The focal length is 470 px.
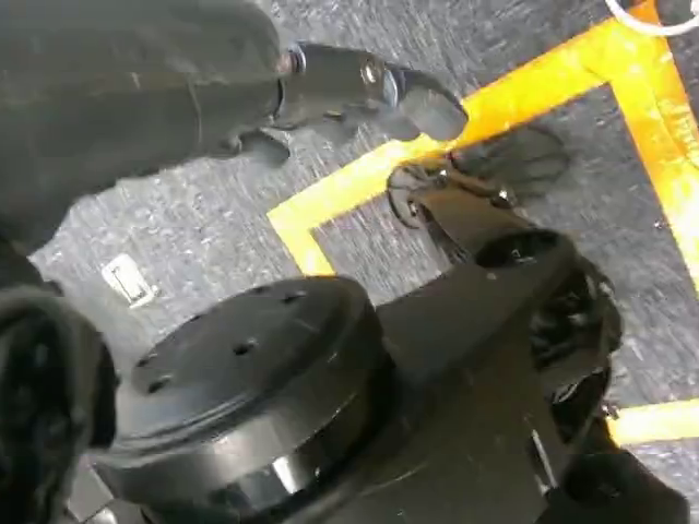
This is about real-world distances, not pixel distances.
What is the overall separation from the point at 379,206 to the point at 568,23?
0.841 ft

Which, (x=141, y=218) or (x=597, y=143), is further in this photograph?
(x=141, y=218)

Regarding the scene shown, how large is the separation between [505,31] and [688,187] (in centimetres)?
22.5

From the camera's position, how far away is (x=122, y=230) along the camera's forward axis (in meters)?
0.628

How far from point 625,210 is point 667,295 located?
0.323 feet

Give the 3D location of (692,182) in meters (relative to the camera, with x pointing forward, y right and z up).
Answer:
(0.421, 0.316, 0.073)

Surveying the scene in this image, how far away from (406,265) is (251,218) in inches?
8.01

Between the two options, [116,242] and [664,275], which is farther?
[116,242]

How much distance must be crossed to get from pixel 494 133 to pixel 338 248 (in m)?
0.223

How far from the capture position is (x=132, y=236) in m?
0.629

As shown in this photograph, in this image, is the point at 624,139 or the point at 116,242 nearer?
the point at 624,139

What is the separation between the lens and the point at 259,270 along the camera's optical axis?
620 millimetres

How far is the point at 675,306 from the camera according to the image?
461 millimetres

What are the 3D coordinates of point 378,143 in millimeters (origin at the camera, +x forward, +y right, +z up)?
(518, 32, 131)

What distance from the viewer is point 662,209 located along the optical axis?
1.437 ft

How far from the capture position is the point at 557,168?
46.2 cm

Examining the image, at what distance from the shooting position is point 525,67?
44.3cm

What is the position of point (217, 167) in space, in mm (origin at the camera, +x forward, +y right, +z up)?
(575, -161, 115)

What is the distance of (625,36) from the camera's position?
40.4 centimetres

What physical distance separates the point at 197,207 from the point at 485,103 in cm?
36.8

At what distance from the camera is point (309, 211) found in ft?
1.875
